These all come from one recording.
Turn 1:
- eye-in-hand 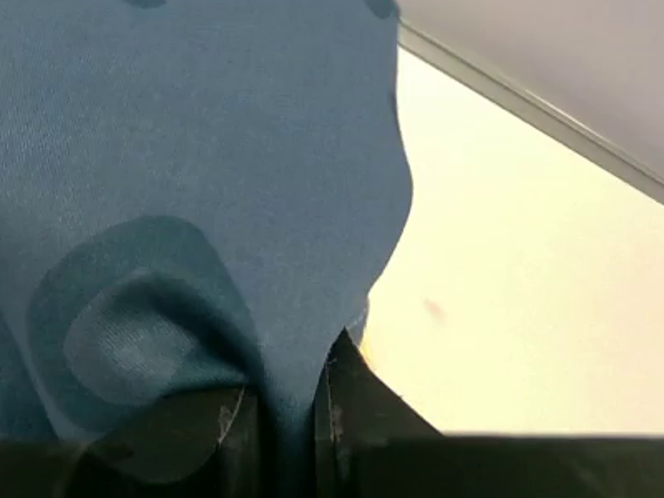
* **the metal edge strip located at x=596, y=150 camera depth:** 30 inches.
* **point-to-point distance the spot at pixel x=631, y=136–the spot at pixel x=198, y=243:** 31 inches.
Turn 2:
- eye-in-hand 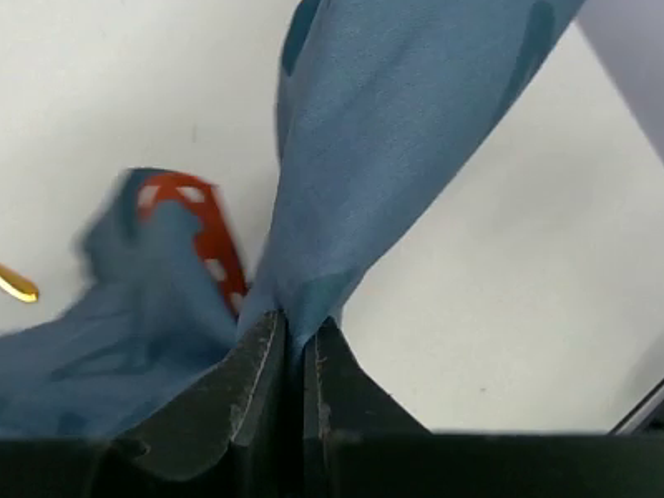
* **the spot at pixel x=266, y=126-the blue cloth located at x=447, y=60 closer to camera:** The blue cloth located at x=447, y=60.
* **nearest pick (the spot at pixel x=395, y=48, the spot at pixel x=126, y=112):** The spot at pixel x=395, y=48.
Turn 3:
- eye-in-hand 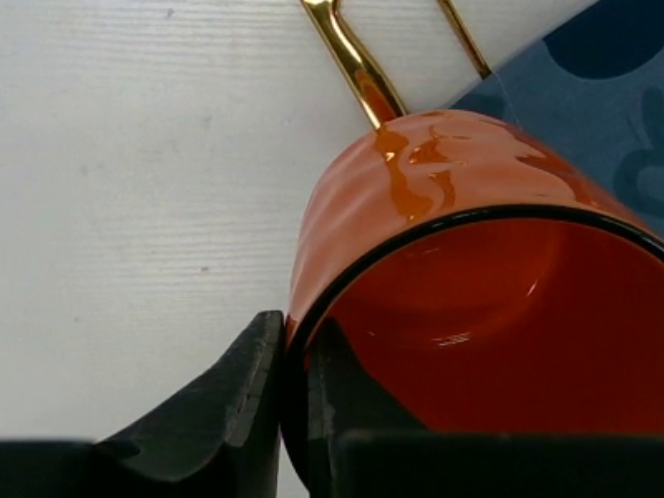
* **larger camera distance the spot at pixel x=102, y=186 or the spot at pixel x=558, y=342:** The spot at pixel x=102, y=186.
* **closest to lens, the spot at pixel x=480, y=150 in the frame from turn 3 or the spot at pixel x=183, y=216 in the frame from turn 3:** The spot at pixel x=480, y=150 in the frame from turn 3.
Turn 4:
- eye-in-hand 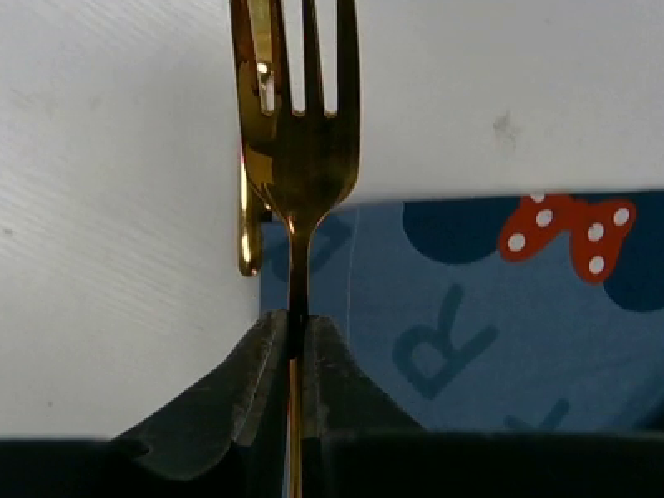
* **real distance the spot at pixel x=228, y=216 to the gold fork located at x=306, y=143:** 8 inches.
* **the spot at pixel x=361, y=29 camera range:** 12 inches.
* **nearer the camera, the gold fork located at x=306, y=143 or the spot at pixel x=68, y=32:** The gold fork located at x=306, y=143.
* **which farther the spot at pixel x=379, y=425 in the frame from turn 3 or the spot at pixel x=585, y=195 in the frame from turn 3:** The spot at pixel x=585, y=195 in the frame from turn 3.
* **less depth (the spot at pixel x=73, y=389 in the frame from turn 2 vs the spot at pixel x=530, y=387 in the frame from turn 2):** The spot at pixel x=73, y=389 in the frame from turn 2.
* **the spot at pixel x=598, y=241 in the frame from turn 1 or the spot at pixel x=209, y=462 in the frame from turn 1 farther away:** The spot at pixel x=598, y=241 in the frame from turn 1.
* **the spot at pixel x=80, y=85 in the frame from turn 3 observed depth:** 12 inches.
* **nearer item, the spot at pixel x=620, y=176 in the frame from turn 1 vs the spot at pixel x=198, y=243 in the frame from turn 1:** The spot at pixel x=198, y=243 in the frame from turn 1.
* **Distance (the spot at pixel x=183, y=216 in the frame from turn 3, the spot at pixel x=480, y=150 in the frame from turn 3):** 7 inches.
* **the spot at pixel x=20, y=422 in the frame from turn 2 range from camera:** 14 inches.
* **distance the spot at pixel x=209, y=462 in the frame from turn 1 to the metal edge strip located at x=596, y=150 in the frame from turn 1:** 31 inches.
